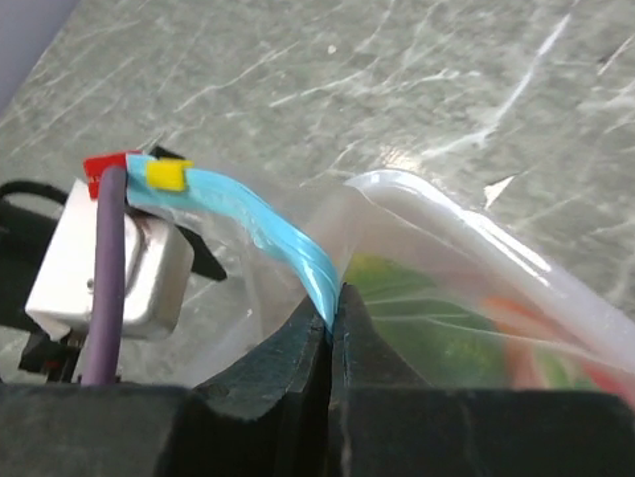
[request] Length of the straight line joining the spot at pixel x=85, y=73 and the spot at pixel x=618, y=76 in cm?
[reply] 49.8 cm
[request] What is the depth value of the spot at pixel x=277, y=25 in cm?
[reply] Roughly 44.1 cm from the viewpoint.
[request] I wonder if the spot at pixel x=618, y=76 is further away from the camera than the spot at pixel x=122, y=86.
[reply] Nope
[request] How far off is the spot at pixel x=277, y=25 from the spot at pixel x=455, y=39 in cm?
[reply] 16.0 cm or so.
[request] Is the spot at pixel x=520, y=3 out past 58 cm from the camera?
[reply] Nope
